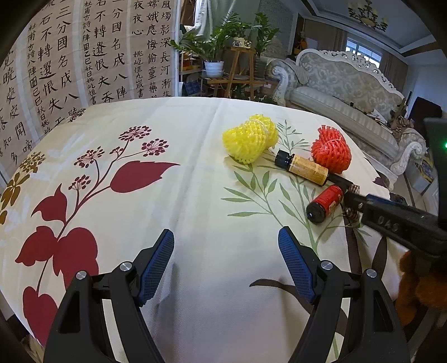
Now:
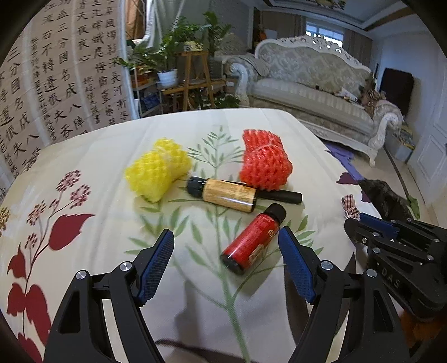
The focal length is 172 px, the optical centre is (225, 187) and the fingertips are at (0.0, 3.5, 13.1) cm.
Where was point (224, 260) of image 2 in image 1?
[309, 214]
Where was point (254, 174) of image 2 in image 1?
[329, 157]
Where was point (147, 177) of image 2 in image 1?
[254, 139]
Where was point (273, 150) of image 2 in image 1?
[342, 143]
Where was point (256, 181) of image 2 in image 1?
[329, 162]
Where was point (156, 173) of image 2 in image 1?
[259, 138]
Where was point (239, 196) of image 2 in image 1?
[317, 171]
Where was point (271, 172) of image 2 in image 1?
[340, 158]
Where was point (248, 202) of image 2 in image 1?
[323, 177]
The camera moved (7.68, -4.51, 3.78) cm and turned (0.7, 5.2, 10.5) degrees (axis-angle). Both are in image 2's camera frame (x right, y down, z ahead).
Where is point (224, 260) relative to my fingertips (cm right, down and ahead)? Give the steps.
In image 1: (309, 214)
Lens distortion: too large to triangulate
Depth: about 11.9 cm
Right of the camera: about -0.1 cm
Down from the camera: about 5.4 cm
From the fingertips = (right, down, depth) - fingertips = (-0.1, 5.4, 11.9) - (0.0, 3.5, 13.1) = (-0.1, 1.9, -1.2) cm
Between the fingers? maybe
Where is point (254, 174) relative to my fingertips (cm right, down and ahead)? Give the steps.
In image 1: (329, 157)
Lens distortion: too large to triangulate
Depth: about 15.7 cm
Right of the camera = (x - centre x) * depth / focal length = (254 - 225) * 15.7 / 172 = 2.6 cm
Down from the camera = (y - centre y) * depth / focal length = (174 - 187) * 15.7 / 172 = -1.2 cm
From the fingertips = (right, down, depth) - fingertips = (2.6, -1.2, 15.7) - (0.0, 3.5, 13.1) = (2.6, -4.7, 2.6) cm
Between the fingers? no
